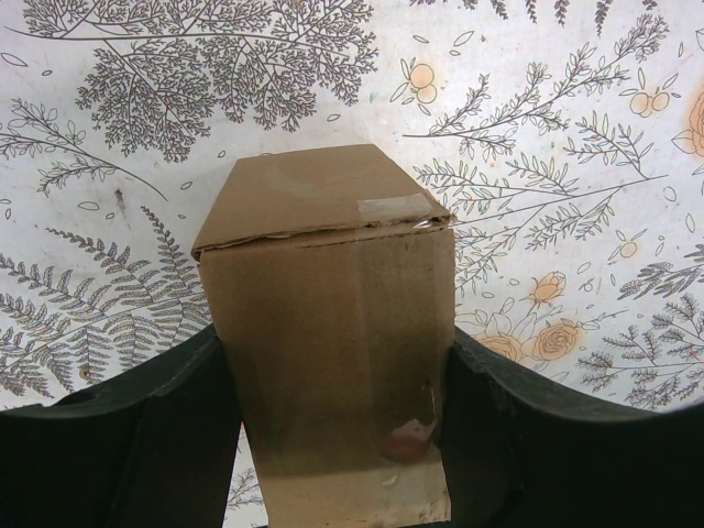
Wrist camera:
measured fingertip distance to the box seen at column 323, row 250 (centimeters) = 5.3
